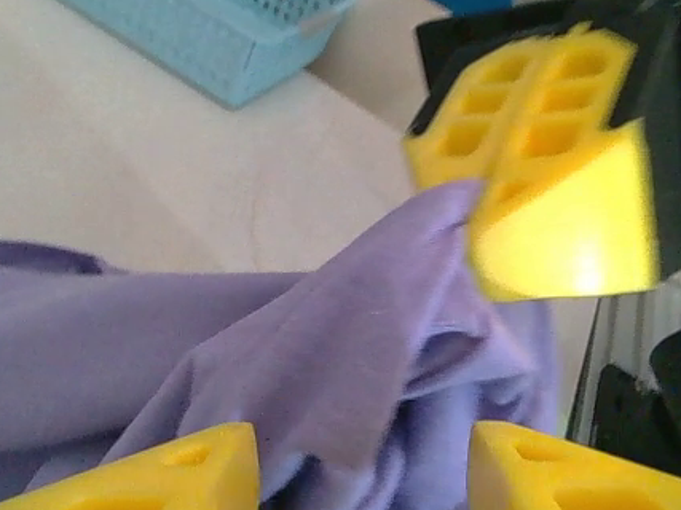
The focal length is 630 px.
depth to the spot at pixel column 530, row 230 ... 11.2 centimetres
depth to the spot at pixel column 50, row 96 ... 51.8 centimetres
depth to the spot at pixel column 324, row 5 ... 70.5 centimetres
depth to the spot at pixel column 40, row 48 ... 55.8 centimetres
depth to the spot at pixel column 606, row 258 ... 11.6 centimetres
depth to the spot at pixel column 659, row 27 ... 12.4 centimetres
